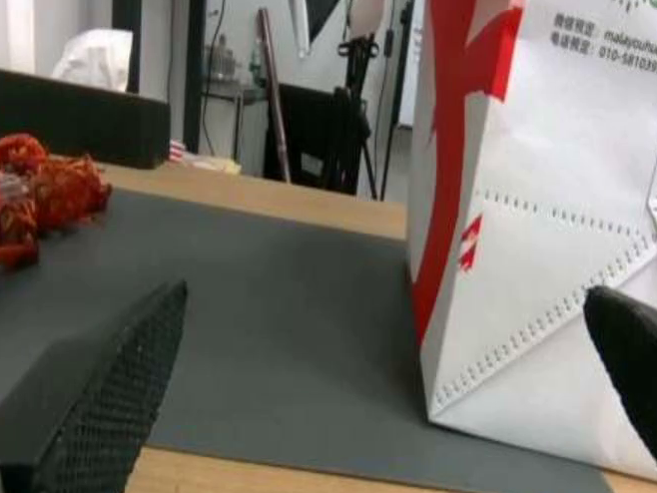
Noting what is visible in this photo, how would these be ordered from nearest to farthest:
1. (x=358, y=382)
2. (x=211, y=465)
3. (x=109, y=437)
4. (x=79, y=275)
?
1. (x=109, y=437)
2. (x=211, y=465)
3. (x=358, y=382)
4. (x=79, y=275)

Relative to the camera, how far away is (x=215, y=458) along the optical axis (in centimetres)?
20.5

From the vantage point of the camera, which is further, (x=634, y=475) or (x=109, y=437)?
(x=634, y=475)

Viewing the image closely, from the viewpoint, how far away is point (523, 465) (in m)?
0.223

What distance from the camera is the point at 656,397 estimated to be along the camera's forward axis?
0.312 ft

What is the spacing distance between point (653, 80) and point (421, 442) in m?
0.159

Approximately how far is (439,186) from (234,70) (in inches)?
71.29

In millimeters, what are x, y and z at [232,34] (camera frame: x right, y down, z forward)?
(-528, -870, 2734)

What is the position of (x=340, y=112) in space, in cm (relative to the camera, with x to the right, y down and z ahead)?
(6.0, -47.0, 232.1)

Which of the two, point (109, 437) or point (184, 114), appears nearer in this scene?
point (109, 437)

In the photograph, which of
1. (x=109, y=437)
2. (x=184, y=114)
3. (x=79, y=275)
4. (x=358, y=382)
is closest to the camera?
(x=109, y=437)

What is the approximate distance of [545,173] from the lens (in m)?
0.217

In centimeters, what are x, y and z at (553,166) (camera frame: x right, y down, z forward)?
(10.1, -2.7, 21.6)

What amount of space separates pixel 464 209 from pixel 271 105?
251.4 centimetres

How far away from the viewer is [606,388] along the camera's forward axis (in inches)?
8.95

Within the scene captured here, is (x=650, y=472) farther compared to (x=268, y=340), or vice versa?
(x=268, y=340)

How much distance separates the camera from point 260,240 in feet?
1.632

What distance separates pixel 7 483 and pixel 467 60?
23.5 cm

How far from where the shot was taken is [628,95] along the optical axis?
8.26 inches

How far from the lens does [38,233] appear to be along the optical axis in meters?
0.413

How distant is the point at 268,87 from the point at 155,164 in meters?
1.960

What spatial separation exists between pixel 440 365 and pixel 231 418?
10.3 centimetres

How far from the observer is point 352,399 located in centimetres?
25.8
